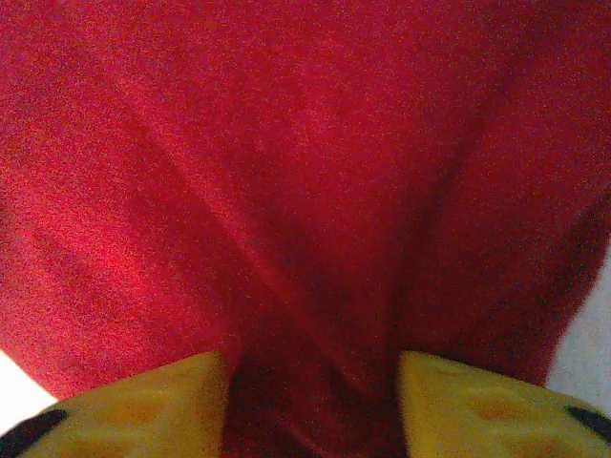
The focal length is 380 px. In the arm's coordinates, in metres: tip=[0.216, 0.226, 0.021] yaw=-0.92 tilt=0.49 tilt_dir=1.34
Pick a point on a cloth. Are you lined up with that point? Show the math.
Cloth: pixel (286, 172)
Going straight down, the gripper lands at: (312, 371)
Error right in the image: about -0.004 m
Error up in the image: about 0.049 m
Image right, in the arm's axes = (cos(yaw), sin(yaw)) = (cos(-0.92), sin(-0.92)) = (0.606, -0.796)
Image up, in the arm's axes = (-sin(yaw), cos(yaw)) = (0.796, 0.606)
Move = error right * image right + error up * image up = -0.004 * (0.606, -0.796) + 0.049 * (0.796, 0.606) = (0.037, 0.033) m
New position = tip + move = (0.216, 0.226) + (0.037, 0.033) = (0.253, 0.259) m
Distance to move = sqrt(0.037^2 + 0.033^2) = 0.050 m
Lined up (within 0.02 m)? 0.050 >= 0.02, so no
